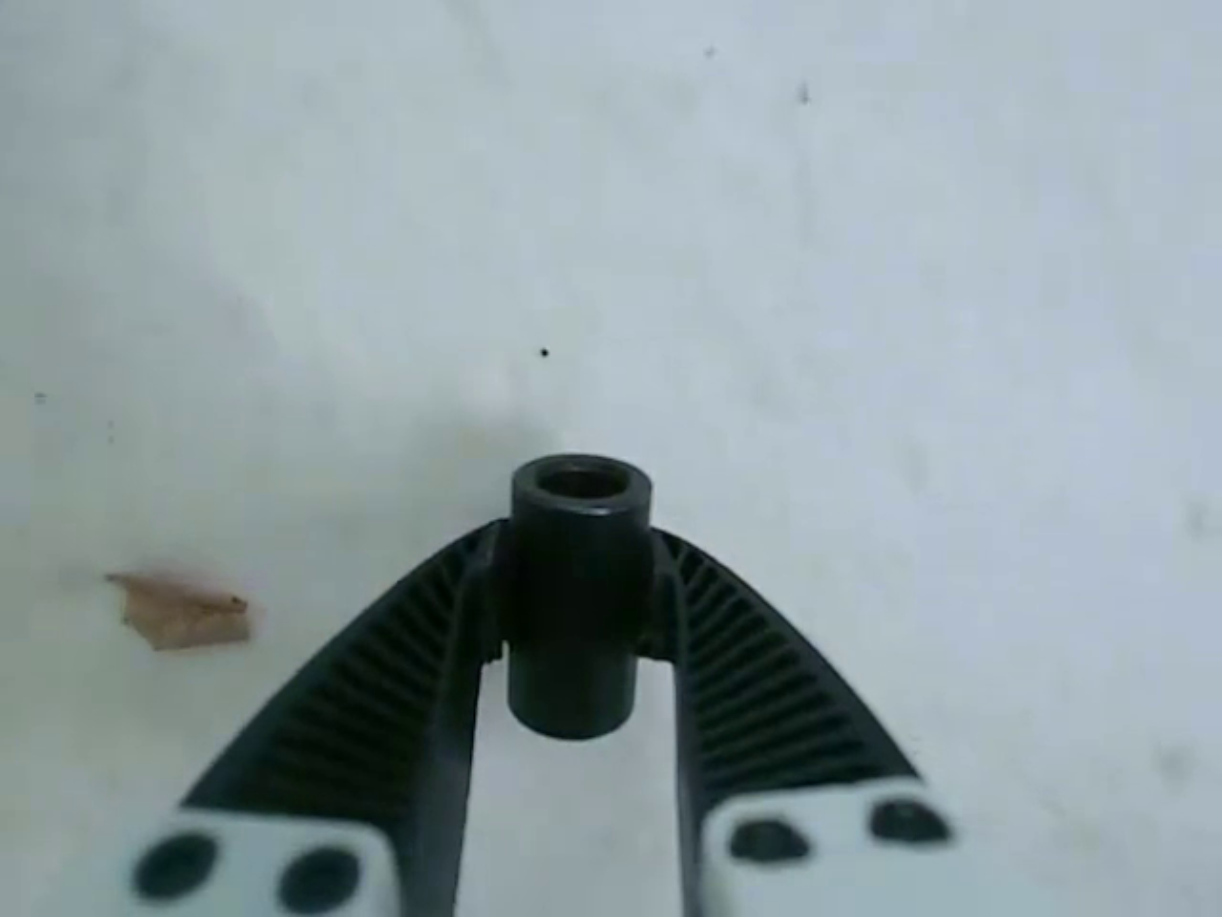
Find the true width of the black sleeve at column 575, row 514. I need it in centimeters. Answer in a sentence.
The width across the black sleeve at column 575, row 514 works out to 2.2 centimeters.
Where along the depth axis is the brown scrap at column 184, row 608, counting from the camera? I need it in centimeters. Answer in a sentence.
From where the picture was taken, the brown scrap at column 184, row 608 is about 15.8 centimeters away.
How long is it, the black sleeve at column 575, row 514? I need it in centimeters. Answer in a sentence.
The length of the black sleeve at column 575, row 514 is about 4.3 centimeters.
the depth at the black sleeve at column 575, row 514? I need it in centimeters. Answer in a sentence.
Along the camera's viewing axis, the black sleeve at column 575, row 514 is 11.7 centimeters out.
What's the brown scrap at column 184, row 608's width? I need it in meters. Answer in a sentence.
The brown scrap at column 184, row 608 has a width of 0.013 meters.
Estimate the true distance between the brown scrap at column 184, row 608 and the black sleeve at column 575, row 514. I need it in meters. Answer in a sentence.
Measured in 3D, the distance from the brown scrap at column 184, row 608 to the black sleeve at column 575, row 514 is 0.087 meters.
